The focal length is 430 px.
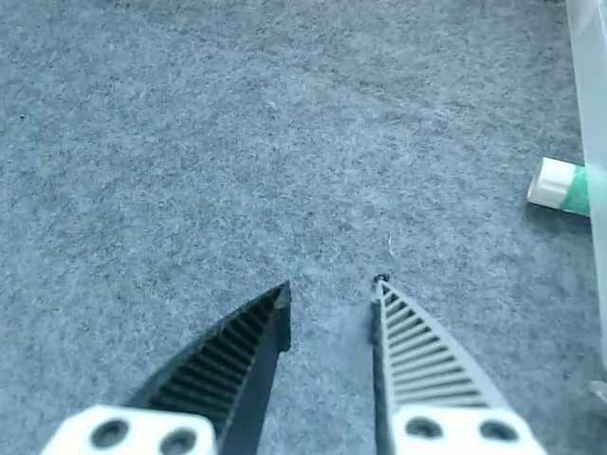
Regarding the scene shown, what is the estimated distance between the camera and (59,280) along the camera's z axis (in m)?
0.227

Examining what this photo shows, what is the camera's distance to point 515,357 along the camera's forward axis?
16.7cm

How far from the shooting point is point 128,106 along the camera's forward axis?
0.265 meters

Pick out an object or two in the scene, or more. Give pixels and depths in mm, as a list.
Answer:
- glue stick (558, 186): 173 mm

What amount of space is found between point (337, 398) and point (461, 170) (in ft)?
0.384

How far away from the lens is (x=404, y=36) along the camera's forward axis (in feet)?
0.787

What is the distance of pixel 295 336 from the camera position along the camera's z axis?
18.9 cm

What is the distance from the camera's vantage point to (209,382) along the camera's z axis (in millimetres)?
91

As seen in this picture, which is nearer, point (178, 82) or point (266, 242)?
point (266, 242)

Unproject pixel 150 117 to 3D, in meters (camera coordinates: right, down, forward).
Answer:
(-0.092, -0.066, 0.258)

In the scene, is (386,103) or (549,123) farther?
(386,103)

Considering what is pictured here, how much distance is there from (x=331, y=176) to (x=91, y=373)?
148 mm

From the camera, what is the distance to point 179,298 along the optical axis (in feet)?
0.682

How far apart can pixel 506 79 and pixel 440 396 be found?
18.6 centimetres

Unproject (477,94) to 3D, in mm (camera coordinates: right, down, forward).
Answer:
(88, -67, 216)

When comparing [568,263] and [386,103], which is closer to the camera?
[568,263]

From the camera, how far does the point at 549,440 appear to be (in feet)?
0.508

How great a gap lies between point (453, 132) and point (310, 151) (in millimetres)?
71
